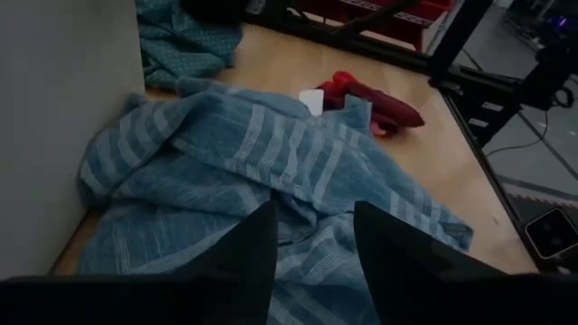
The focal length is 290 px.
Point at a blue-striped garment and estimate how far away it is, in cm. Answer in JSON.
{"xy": [270, 162], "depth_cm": 17.1}
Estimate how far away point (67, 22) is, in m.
0.161
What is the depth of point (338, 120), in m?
0.349
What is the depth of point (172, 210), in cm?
17.0
